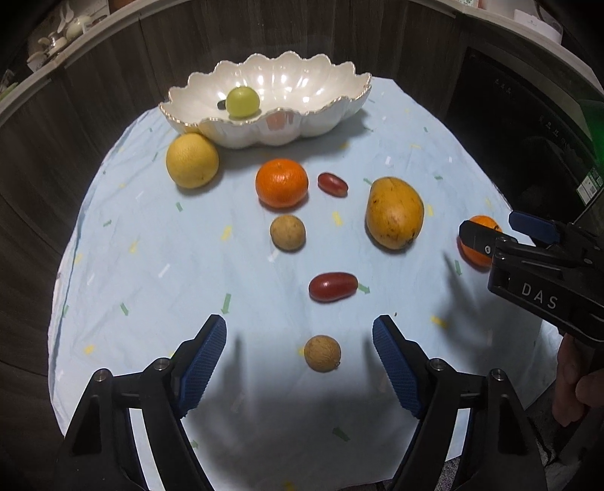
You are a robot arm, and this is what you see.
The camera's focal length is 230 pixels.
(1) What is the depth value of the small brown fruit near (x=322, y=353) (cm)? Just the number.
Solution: 12.6
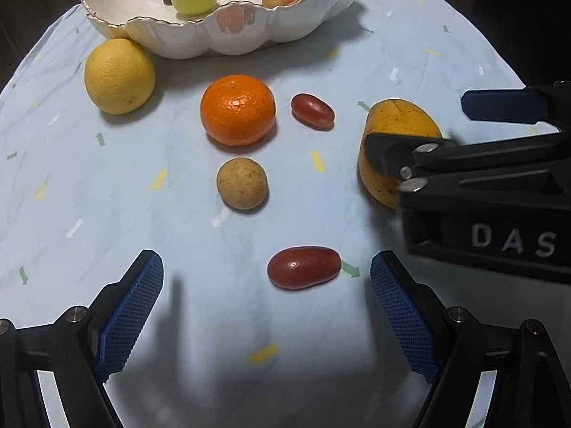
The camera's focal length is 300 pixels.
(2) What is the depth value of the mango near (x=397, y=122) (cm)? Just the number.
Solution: 14.7
